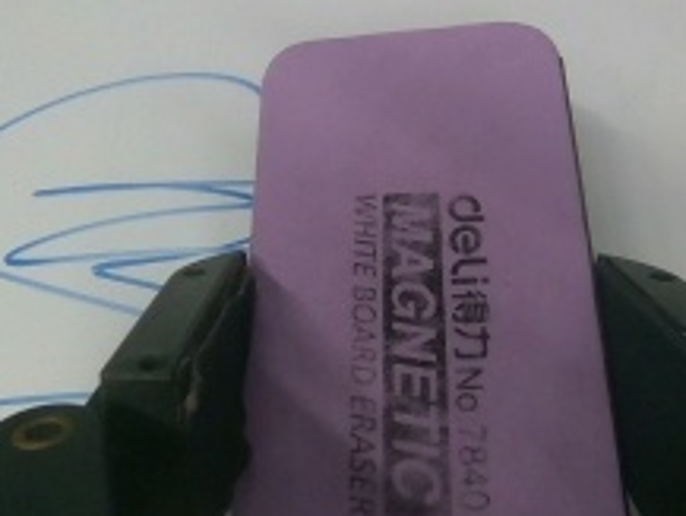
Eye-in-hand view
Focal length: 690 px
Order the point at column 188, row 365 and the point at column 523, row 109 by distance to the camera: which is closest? In the comparison between the point at column 188, row 365 and the point at column 523, row 109, the closer to the camera is the point at column 188, row 365.
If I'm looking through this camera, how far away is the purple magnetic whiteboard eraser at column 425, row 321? The purple magnetic whiteboard eraser at column 425, row 321 lies at roughly 8.4 cm from the camera.
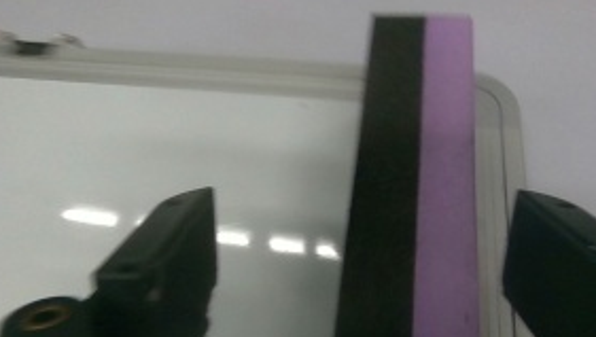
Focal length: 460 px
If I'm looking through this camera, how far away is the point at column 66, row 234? The point at column 66, row 234 lies at roughly 16.1 cm from the camera.
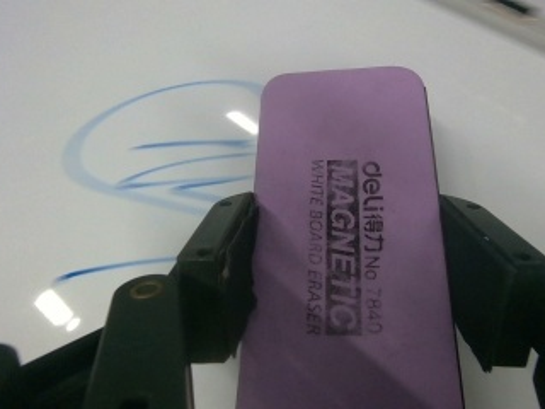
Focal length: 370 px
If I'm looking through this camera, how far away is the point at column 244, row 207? The point at column 244, row 207 lies at roughly 8.6 cm from the camera.
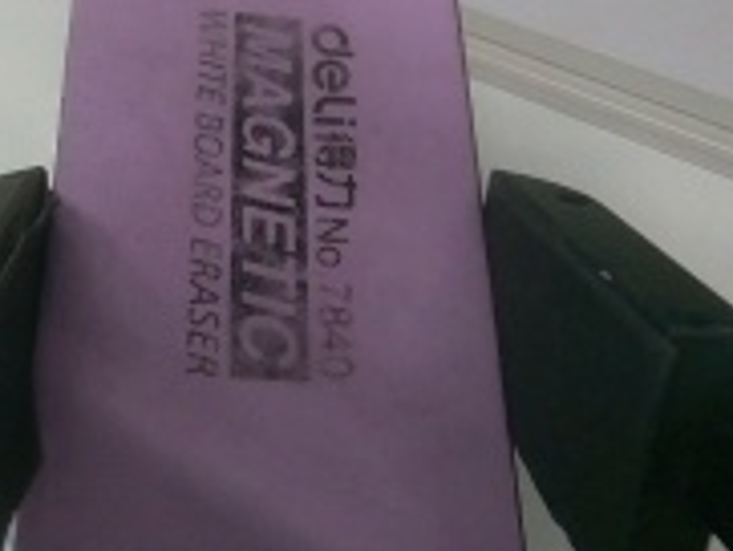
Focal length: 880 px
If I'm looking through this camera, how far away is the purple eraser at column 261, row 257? The purple eraser at column 261, row 257 lies at roughly 9.3 cm from the camera.
